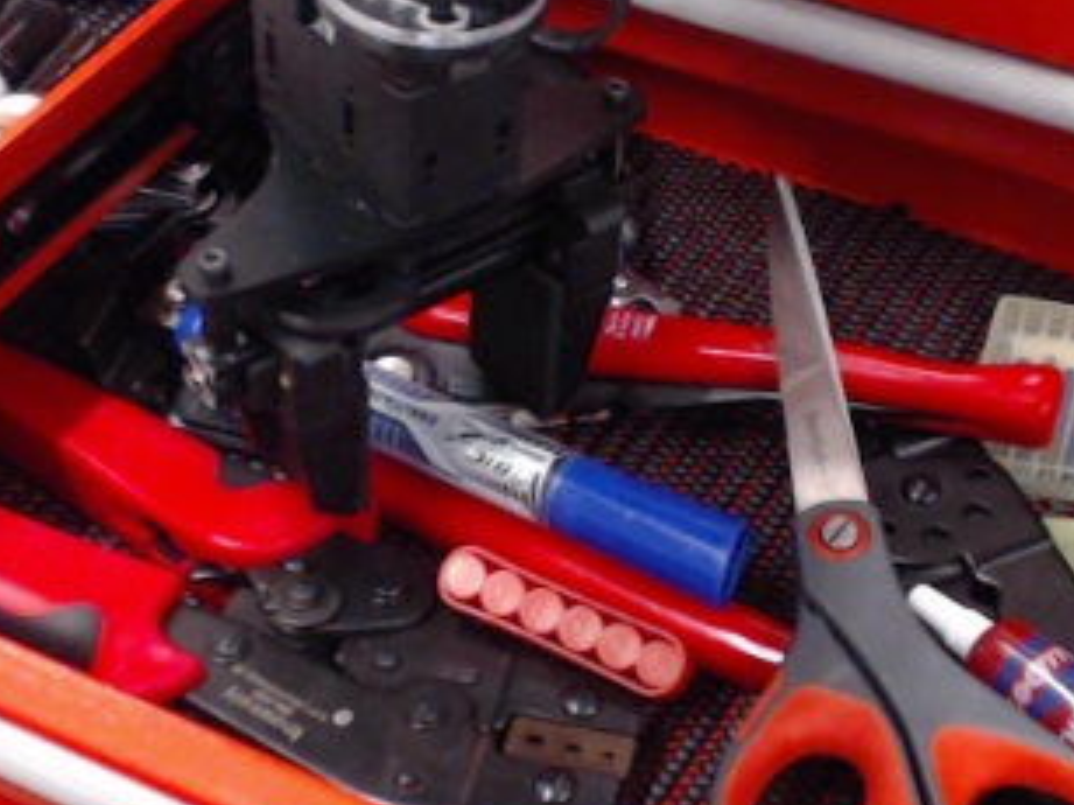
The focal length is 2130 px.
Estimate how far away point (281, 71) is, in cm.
38.2
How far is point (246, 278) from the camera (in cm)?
36.5
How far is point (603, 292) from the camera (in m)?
0.425
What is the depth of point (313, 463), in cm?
39.5
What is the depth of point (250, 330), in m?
0.381
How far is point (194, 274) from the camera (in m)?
0.364
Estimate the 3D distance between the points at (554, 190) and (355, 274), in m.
0.044
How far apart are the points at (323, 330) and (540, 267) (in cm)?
5.7
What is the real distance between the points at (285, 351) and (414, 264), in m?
0.036
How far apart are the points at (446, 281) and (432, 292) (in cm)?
0.3
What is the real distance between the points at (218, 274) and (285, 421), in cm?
3.4
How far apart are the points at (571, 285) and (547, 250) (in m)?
0.009
